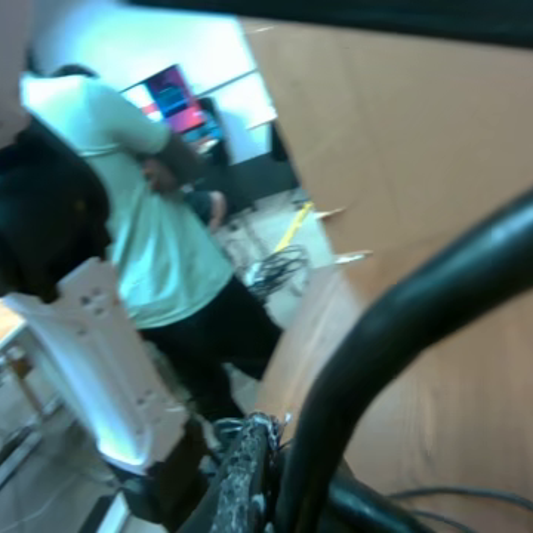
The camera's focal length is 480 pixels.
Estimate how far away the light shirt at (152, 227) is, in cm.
109.5
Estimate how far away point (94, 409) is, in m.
0.391
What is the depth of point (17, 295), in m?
0.299
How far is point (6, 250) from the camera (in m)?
0.277
